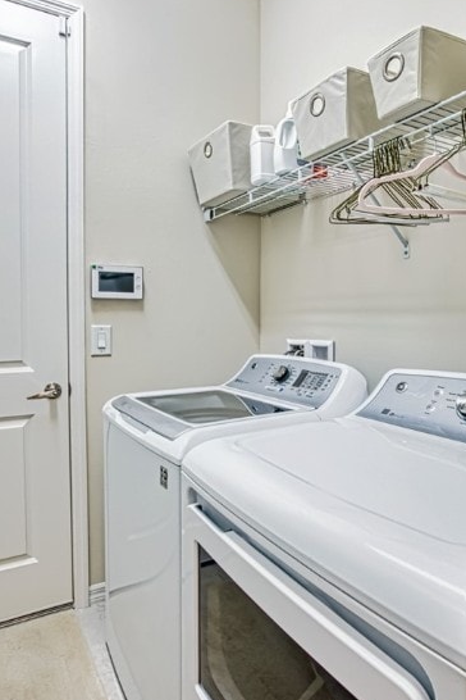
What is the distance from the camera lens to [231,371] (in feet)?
7.59

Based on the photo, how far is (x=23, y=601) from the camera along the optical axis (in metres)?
1.87

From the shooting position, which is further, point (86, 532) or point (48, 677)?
point (86, 532)

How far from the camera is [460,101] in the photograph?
1148 mm

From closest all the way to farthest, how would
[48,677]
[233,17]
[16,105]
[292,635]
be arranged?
[292,635] → [48,677] → [16,105] → [233,17]

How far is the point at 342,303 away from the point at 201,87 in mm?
1204

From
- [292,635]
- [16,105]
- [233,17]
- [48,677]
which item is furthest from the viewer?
[233,17]

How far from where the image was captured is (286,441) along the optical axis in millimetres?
1049

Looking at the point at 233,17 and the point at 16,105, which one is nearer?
the point at 16,105

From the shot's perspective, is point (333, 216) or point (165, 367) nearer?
point (333, 216)

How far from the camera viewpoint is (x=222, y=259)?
228cm

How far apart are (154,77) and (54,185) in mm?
673

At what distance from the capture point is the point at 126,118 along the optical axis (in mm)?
2056

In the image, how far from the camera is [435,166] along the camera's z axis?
1087 millimetres

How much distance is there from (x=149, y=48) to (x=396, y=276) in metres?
1.46

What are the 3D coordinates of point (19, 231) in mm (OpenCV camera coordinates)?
(-829, -457, 1862)

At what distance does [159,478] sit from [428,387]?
74 centimetres

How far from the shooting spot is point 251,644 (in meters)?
0.84

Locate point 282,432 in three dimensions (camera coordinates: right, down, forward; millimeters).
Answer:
(117, 199, 1136)

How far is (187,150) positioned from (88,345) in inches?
38.7

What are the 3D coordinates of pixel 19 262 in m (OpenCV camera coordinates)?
(-0.83, -0.34, 1.86)

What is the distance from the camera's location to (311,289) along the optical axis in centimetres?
205

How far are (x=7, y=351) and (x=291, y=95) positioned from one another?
63.7 inches
